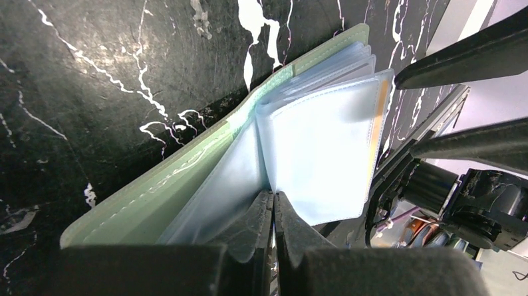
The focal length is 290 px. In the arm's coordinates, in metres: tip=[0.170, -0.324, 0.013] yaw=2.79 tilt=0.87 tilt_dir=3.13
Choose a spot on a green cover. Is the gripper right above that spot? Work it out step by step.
Green cover: pixel (166, 193)
Spot straight below the gripper: (265, 192)
Error right in the picture ≈ -0.054 m
Error up in the picture ≈ 0.040 m
Picture right, in the arm's axes = (cos(yaw), sin(yaw)) = (cos(2.79), sin(2.79)) = (-0.939, 0.344)
Picture up, in the arm's axes = (-sin(yaw), cos(yaw)) = (-0.344, -0.939)
Move = error right * picture right + error up * picture up = -0.054 * (-0.939, 0.344) + 0.040 * (-0.344, -0.939) = (0.037, -0.056) m
New position = tip + move = (0.170, -0.324) + (0.037, -0.056) = (0.207, -0.380) m
Length of the move = sqrt(0.037^2 + (-0.056)^2) = 0.067 m
Lined up (within 0.02 m)? 0.067 >= 0.02, so no
